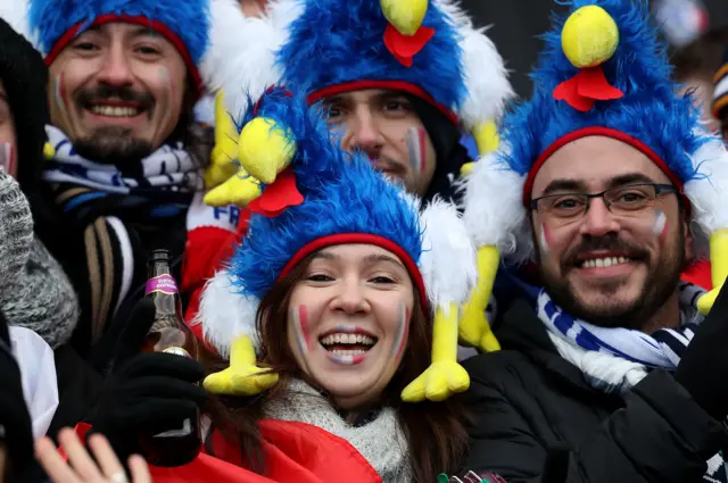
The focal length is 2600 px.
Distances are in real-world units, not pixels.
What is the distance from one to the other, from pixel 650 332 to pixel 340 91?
5.07 feet

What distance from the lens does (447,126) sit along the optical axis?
9.54m

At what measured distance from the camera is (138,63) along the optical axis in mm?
9633

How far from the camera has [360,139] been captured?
359 inches

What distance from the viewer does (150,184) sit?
948cm

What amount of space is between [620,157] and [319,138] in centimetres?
114

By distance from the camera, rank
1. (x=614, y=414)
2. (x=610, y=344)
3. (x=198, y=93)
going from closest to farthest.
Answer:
(x=614, y=414), (x=610, y=344), (x=198, y=93)

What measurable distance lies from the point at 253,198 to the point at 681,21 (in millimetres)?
5341

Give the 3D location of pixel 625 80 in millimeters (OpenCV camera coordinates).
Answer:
(862, -533, 8570)

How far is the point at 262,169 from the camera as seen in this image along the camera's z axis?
7.52 metres

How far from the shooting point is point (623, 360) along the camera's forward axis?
25.7ft

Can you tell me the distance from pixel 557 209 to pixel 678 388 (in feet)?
7.39

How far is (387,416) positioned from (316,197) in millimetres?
774

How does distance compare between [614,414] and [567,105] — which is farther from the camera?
[567,105]

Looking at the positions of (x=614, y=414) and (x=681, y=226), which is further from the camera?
(x=681, y=226)

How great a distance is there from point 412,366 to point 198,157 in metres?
2.25

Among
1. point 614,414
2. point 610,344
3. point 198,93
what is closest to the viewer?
point 614,414

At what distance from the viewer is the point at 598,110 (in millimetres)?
8617

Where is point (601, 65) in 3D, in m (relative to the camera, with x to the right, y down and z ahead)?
(0.79, -0.58, 8.61)

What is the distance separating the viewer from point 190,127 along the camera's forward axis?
10.0 metres

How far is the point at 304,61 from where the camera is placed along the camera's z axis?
9211mm

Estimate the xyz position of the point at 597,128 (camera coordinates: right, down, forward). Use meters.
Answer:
(0.77, -0.37, 8.55)
